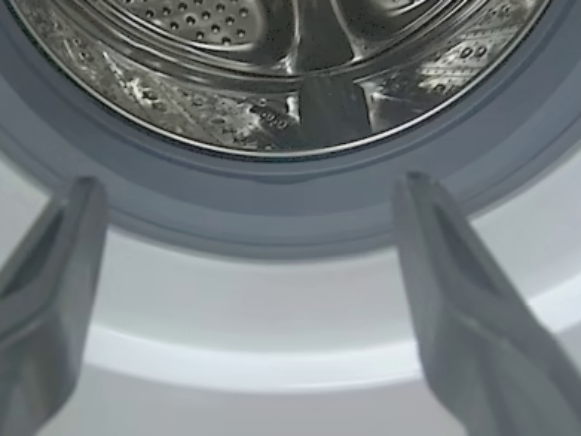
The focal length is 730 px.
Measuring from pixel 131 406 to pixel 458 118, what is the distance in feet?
0.819

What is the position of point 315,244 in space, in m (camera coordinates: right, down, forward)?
(0.012, 0.014, 0.389)

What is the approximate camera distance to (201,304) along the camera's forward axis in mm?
413

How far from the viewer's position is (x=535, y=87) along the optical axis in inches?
13.90

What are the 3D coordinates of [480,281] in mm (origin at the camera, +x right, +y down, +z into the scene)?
(22, 7, 85)

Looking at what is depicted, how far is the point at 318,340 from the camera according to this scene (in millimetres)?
430

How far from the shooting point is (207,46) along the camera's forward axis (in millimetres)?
731

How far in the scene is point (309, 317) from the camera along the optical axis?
0.421 meters

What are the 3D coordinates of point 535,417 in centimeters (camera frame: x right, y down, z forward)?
(2.3, 1.8, 7.0)

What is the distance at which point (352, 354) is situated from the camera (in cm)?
43.3

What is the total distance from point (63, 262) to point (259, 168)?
33.6 cm

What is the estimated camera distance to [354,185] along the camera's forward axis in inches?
15.68

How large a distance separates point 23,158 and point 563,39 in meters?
0.266

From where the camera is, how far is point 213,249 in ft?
1.276

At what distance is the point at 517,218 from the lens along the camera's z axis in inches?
15.05
